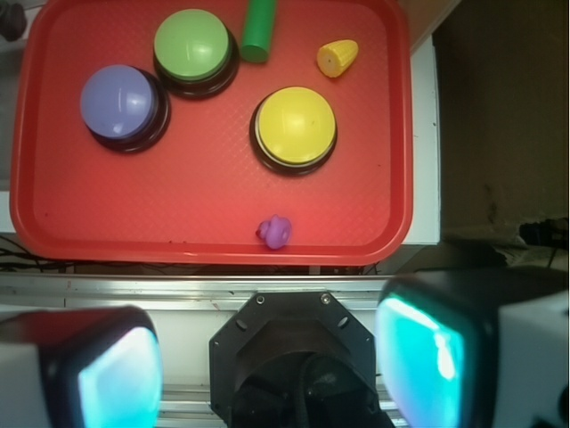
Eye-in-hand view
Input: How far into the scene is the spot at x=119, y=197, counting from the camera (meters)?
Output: 0.290 meters.
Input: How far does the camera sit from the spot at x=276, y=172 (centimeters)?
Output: 29.7 centimeters.
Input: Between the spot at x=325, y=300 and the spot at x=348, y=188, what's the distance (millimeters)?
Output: 114 millimeters.
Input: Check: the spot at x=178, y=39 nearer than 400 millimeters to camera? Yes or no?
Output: Yes.
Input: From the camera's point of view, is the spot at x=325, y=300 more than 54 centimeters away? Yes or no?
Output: No.
